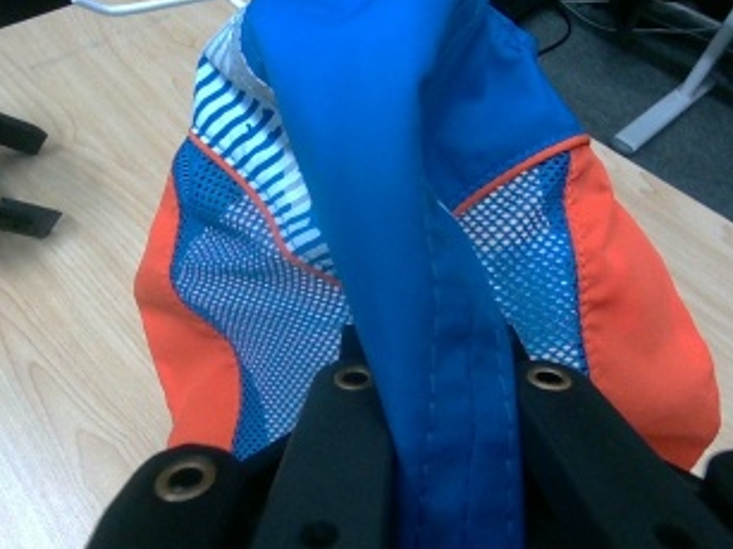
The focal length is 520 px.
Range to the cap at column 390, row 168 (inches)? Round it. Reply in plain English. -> The cap at column 390, row 168 appears at a camera distance of 3 inches.
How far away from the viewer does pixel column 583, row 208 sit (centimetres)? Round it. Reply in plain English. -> In this image, the depth of pixel column 583, row 208 is roughly 11 centimetres.
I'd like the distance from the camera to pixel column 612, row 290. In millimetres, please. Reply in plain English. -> Relative to the camera, pixel column 612, row 290 sits at a depth of 106 millimetres.
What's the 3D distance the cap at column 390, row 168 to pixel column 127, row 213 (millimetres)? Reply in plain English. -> The Euclidean distance from the cap at column 390, row 168 to pixel column 127, row 213 measures 371 millimetres.
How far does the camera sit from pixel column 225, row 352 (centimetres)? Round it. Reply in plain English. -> Pixel column 225, row 352 is at a depth of 13 centimetres.
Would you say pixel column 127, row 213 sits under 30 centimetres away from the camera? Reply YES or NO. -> NO
